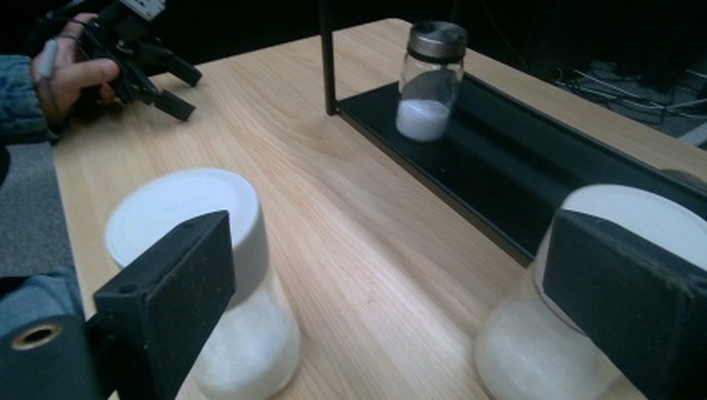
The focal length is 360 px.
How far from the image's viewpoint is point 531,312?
168 mm

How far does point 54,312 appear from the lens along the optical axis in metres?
0.29

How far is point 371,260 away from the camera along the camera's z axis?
0.941 feet

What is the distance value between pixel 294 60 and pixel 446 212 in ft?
1.21

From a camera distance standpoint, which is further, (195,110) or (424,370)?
(195,110)

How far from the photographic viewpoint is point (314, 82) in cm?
50.9

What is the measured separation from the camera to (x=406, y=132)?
1.250 ft

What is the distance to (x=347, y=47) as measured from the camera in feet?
1.97

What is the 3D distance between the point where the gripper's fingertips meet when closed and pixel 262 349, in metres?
0.10

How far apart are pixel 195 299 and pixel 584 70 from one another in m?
2.44

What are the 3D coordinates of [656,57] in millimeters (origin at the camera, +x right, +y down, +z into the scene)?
(1561, -741, 1859)

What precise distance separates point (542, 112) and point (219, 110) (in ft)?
1.28

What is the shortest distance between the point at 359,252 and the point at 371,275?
0.94 inches

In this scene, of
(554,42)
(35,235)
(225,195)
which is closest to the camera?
(225,195)

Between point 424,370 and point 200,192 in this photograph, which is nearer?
point 200,192

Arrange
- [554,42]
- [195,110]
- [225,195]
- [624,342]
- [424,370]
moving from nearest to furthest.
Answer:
[624,342], [225,195], [424,370], [195,110], [554,42]

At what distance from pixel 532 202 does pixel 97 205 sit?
0.39 metres

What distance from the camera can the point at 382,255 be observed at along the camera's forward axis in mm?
291

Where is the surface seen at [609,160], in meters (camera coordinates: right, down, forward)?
(0.260, -0.041, 0.366)

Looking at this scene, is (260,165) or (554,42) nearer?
(260,165)

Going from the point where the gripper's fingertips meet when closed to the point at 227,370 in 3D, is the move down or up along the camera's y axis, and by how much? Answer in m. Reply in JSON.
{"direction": "down", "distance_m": 0.074}

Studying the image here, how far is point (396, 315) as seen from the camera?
0.25 m

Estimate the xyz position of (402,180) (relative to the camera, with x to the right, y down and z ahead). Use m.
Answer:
(0.049, -0.020, 0.358)

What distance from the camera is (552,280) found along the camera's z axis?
0.305ft

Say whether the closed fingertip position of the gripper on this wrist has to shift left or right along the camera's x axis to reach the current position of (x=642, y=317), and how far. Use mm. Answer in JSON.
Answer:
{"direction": "right", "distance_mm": 44}

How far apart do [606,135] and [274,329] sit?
0.44 metres

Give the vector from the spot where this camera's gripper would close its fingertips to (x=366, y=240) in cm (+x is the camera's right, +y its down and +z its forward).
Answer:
(0.2, 2.6, 18.9)
